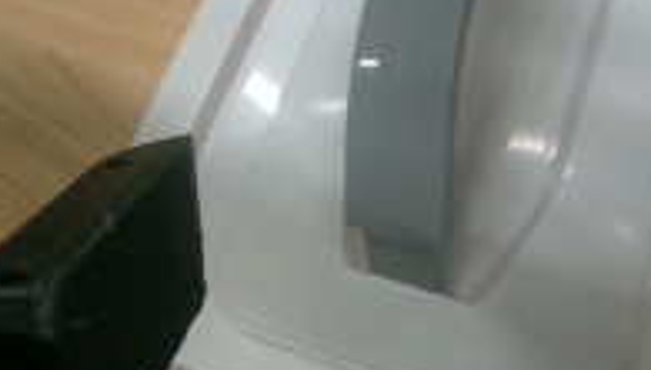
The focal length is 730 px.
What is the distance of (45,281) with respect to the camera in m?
0.069

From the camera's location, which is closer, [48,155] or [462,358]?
[462,358]

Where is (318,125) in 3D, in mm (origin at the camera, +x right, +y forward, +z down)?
(-1, 197, -16)

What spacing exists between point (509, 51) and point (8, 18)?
16.5 cm

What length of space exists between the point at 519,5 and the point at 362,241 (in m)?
0.076

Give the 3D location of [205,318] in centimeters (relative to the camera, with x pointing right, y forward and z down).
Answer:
(-2.8, 18.3, 3.2)

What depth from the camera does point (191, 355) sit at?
0.588ft

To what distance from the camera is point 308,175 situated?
19.2 centimetres

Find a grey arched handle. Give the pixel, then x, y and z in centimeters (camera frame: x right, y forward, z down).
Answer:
(432, 81), at (2.2, 14.2, -2.1)

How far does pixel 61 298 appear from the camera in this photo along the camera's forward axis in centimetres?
7.0

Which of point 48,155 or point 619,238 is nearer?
point 619,238

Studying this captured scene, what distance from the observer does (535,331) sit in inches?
6.34

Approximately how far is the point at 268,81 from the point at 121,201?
0.125 metres

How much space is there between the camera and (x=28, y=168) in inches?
8.78

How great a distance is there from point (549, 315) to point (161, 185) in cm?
10.3

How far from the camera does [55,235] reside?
0.077 meters

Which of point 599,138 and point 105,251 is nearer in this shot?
point 105,251

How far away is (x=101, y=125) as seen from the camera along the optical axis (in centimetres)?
22.1
